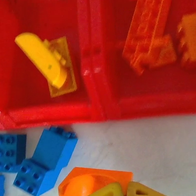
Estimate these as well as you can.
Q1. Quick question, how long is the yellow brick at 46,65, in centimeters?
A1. About 6.6 cm.

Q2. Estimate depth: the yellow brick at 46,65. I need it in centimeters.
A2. About 19.6 cm.

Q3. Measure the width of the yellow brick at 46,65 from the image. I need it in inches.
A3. About 0.8 in.

